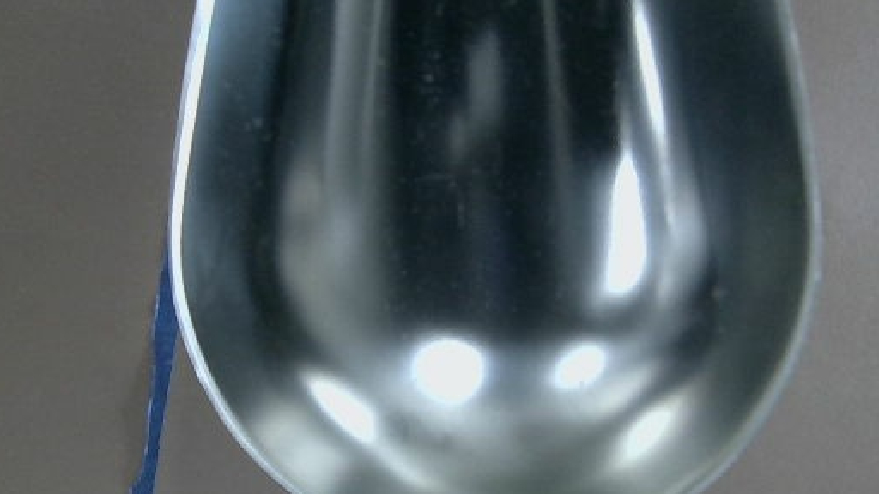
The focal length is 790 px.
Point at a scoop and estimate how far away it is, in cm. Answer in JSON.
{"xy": [495, 216], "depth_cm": 15.1}
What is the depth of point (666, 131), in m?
0.153
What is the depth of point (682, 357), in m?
0.146
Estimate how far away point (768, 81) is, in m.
0.153
